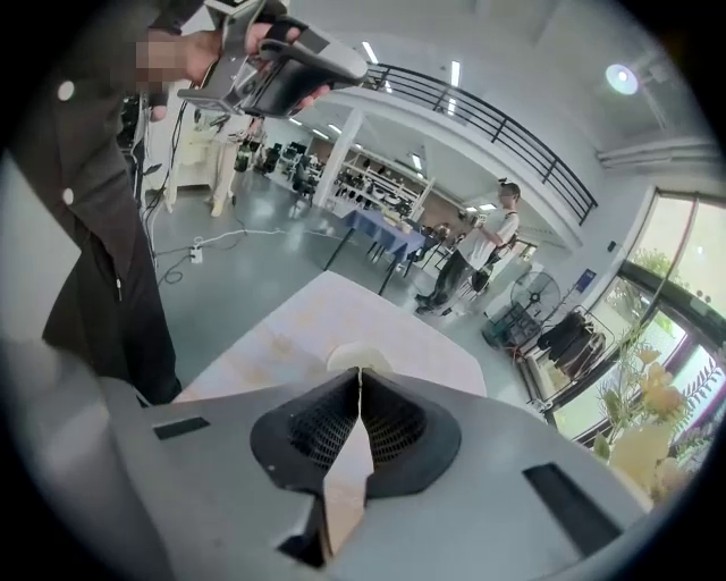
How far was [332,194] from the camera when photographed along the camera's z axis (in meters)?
3.775

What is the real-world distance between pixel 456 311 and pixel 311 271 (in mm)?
2439

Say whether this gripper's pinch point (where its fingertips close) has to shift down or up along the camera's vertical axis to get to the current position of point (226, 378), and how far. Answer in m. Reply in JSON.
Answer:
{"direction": "down", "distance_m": 0.074}

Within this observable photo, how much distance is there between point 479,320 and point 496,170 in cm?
277.6

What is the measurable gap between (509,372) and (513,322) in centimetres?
103.4

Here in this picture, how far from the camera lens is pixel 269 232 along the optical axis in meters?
1.869

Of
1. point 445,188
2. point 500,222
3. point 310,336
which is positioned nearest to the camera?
point 310,336

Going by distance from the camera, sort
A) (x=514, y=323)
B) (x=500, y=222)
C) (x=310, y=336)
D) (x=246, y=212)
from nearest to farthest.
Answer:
(x=310, y=336) < (x=500, y=222) < (x=246, y=212) < (x=514, y=323)

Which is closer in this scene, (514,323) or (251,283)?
(251,283)

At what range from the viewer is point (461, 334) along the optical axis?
7.078ft

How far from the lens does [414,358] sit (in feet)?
1.228

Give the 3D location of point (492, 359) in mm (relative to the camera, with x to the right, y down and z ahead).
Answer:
(1901, 1077, 2016)

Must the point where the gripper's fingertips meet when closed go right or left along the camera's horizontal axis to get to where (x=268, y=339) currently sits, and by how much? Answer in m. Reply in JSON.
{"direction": "left", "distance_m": 0.148}

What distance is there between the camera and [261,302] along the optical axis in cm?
113.4

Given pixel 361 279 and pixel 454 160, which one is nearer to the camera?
pixel 361 279

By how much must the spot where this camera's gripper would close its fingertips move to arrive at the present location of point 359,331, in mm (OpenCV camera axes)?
(0, 48, 256)

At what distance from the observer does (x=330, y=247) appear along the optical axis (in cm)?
228.4

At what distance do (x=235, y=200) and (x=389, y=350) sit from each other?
9.530 ft

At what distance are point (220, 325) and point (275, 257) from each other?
89.7 cm

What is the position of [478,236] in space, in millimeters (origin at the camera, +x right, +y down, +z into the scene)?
(1189, -501, 1524)

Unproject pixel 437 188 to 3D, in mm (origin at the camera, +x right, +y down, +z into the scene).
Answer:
(2530, -3260, 5052)

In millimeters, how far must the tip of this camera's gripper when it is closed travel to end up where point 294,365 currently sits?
184

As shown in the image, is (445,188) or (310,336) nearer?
(310,336)

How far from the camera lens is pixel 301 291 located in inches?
14.68

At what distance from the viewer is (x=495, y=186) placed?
2732 mm

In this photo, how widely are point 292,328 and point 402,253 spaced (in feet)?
4.118

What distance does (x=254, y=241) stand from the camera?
1.604 m
